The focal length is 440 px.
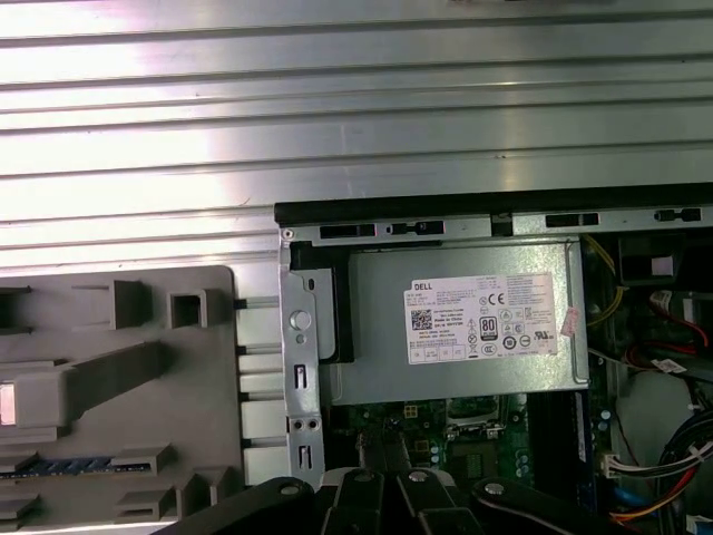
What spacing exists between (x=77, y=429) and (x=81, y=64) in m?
0.316

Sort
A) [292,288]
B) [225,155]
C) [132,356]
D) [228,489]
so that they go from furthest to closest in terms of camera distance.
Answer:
[225,155] > [228,489] > [132,356] > [292,288]

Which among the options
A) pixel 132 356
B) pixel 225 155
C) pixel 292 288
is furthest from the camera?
pixel 225 155

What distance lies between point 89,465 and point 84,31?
370 millimetres

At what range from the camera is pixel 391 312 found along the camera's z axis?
0.224 metres

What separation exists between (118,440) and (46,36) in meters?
0.358

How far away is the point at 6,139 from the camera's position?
38.1 centimetres

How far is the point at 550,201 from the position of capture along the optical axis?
0.707 feet

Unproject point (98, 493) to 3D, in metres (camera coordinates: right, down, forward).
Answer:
(-0.216, 0.184, 0.364)

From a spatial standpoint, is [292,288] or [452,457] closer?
[292,288]

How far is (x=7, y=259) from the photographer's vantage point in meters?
0.378

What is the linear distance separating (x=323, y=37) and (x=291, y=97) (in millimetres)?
62

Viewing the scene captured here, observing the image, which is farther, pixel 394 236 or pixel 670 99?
pixel 670 99

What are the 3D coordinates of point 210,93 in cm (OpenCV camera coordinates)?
(-13.0, -15.9, 38.6)

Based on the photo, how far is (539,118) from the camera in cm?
39.2

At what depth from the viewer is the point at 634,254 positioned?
0.755 feet

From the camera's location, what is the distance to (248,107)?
15.21 inches

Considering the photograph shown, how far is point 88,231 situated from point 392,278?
299 millimetres

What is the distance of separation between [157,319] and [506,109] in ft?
1.167

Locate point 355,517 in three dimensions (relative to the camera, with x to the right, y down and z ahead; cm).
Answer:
(0.0, 4.9, 8.8)

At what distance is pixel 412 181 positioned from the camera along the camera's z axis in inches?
15.26

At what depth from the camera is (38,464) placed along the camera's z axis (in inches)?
14.04

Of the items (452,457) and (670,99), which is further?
(670,99)
